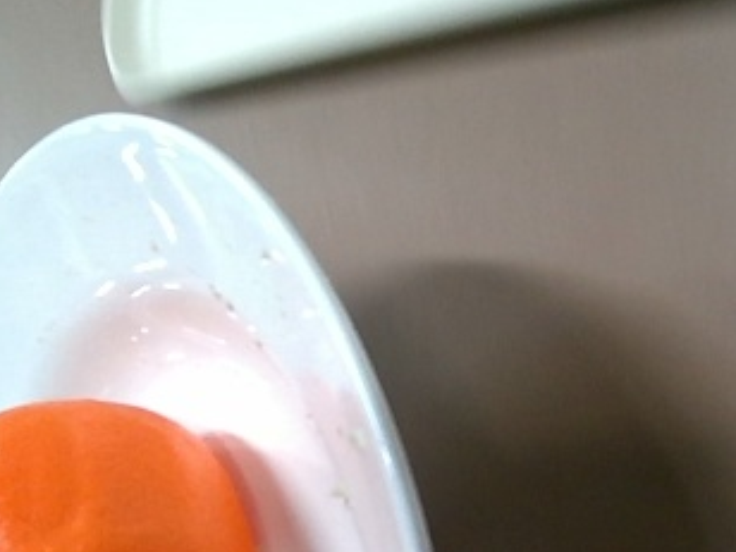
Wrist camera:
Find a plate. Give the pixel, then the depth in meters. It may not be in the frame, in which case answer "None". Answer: (x=161, y=273), 0.20 m
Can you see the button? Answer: no
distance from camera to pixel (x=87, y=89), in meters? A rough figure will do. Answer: 0.43 m
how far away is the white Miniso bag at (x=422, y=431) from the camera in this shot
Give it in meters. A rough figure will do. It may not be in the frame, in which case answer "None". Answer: None
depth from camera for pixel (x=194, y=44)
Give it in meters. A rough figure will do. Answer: 0.34 m
